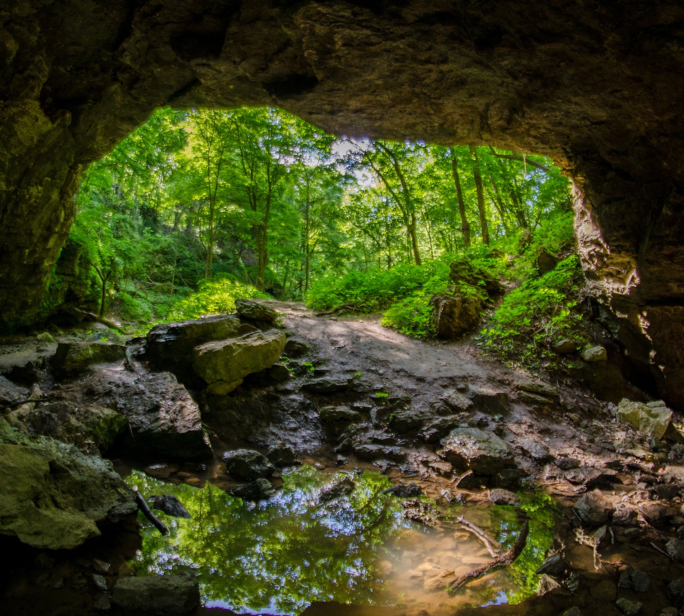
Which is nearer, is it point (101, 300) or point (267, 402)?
point (267, 402)

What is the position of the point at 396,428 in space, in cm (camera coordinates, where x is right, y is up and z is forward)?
(84, -183, 542)

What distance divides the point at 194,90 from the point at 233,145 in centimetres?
1118

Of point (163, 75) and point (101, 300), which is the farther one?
point (101, 300)

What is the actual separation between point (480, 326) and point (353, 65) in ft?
20.6

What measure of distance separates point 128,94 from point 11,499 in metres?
5.73

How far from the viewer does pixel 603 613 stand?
7.77 ft

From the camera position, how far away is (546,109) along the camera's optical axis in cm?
446

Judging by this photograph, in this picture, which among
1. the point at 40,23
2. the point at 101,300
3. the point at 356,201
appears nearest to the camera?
the point at 40,23

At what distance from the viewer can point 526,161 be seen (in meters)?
8.30

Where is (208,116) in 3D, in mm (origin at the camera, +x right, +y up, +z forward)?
(-5508, 7899, 14703)

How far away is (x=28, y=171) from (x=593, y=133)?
843 cm

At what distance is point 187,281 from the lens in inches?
889

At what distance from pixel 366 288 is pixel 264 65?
8.83 meters

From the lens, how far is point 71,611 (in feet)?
7.05

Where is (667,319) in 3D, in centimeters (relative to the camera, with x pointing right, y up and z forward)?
(459, -16, 501)

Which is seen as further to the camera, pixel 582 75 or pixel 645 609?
pixel 582 75

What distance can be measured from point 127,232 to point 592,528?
756 inches

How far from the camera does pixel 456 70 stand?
4289mm

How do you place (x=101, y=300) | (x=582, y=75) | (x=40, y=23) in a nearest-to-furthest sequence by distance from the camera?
(x=582, y=75)
(x=40, y=23)
(x=101, y=300)

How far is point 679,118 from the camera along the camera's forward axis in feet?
12.1

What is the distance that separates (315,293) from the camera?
1383cm

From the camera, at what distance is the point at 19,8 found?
442cm
